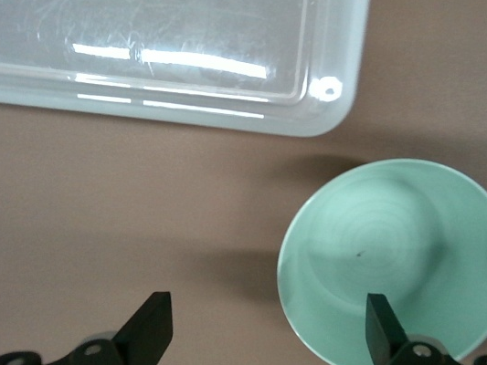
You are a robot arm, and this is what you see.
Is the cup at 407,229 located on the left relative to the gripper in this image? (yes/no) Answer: no
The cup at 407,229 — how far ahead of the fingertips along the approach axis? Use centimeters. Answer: 5.5 cm
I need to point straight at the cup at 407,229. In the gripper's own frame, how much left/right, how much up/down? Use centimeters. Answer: right by 8.1 cm, up by 2.9 cm
